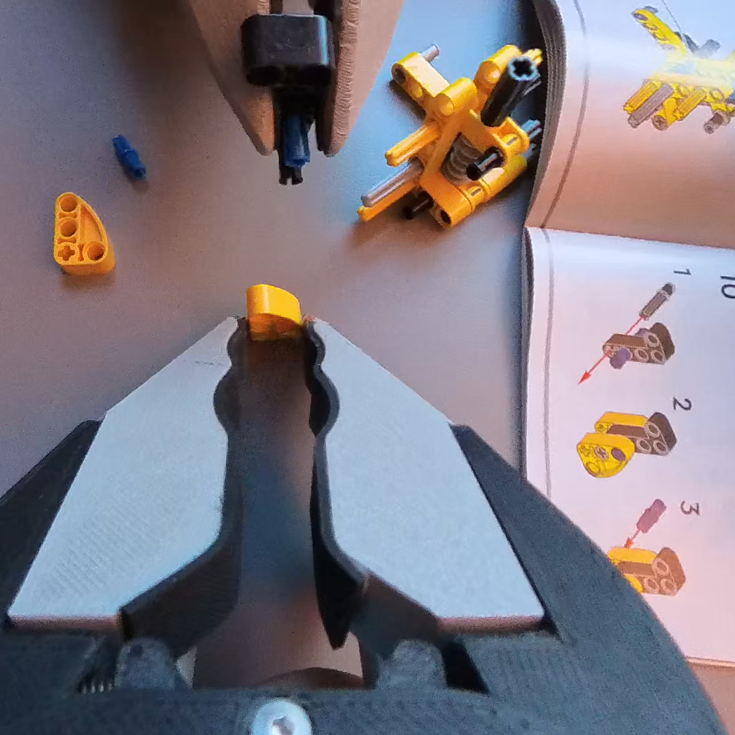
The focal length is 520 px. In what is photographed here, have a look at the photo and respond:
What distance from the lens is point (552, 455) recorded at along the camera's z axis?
0.16 metres

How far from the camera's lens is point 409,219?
16.7cm

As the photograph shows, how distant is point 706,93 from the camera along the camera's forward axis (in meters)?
0.17

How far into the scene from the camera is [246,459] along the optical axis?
14.1cm

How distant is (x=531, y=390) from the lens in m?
0.16

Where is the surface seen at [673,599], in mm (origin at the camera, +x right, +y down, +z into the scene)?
(78, 62, 155)

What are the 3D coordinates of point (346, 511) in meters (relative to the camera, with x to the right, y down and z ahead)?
(-0.004, 0.022, 0.078)

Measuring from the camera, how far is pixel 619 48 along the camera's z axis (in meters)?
0.17

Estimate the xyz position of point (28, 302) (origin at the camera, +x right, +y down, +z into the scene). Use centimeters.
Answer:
(-10.1, -1.9, 13.9)

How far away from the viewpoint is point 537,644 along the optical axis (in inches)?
2.58

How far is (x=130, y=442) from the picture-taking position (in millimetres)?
84

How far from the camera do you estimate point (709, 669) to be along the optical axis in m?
0.15
